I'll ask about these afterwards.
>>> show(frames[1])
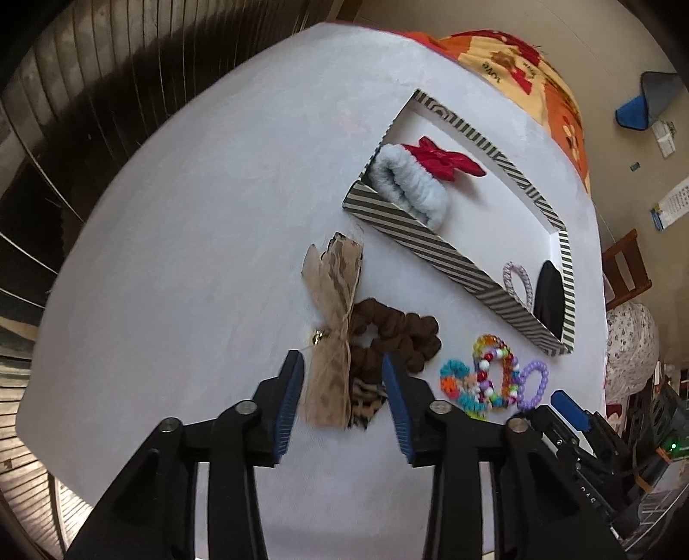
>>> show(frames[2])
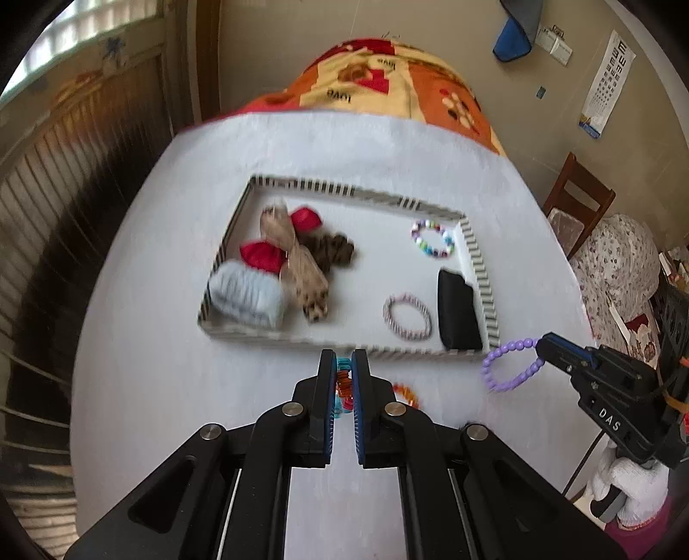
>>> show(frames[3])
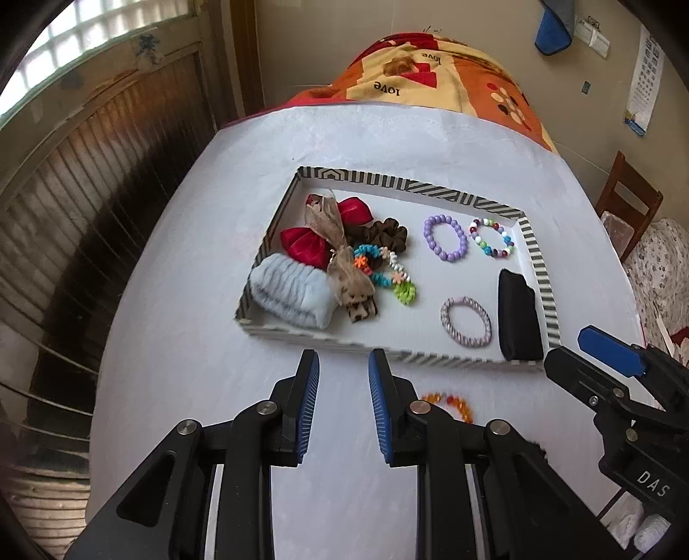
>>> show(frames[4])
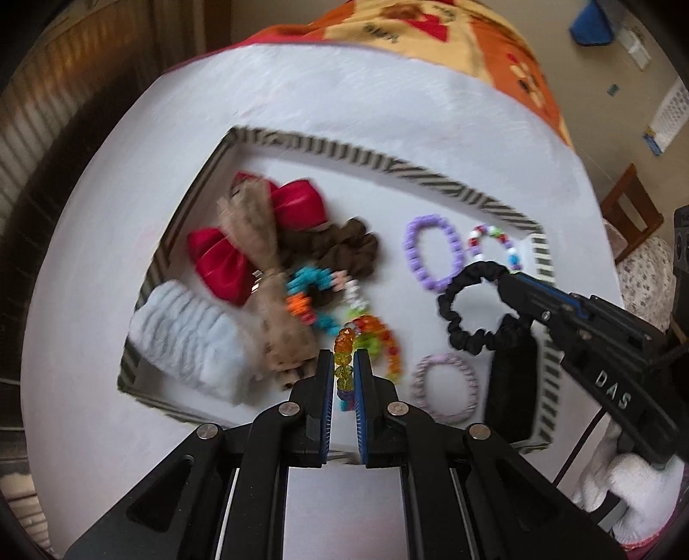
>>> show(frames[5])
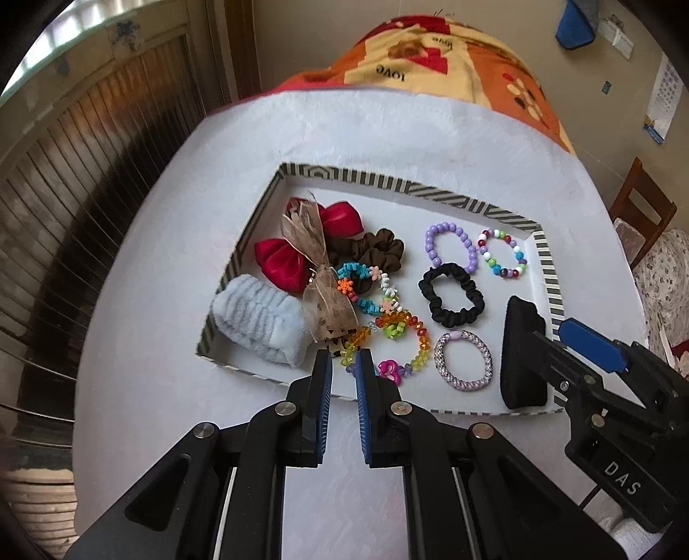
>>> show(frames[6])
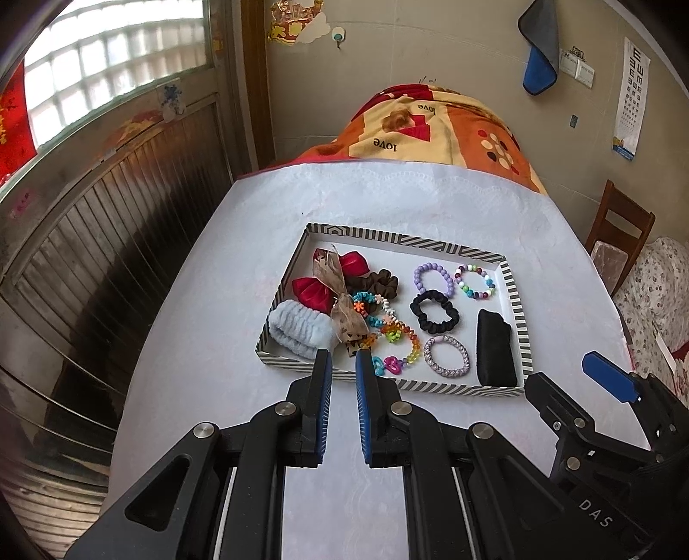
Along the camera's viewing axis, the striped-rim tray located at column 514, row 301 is 33.0 cm out.
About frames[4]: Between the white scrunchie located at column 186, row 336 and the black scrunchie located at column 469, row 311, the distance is 21.4 cm.
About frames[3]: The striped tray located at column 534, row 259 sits 28.1 cm from the camera.
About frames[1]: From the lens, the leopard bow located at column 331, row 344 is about 15.2 cm away.
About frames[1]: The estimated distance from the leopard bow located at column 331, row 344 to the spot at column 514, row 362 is 19.7 cm.
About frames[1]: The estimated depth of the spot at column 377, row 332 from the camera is 19.1 cm.
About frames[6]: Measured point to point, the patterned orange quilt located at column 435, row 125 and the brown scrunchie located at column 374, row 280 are 46.7 cm apart.
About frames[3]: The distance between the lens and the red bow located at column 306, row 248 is 27.5 cm.
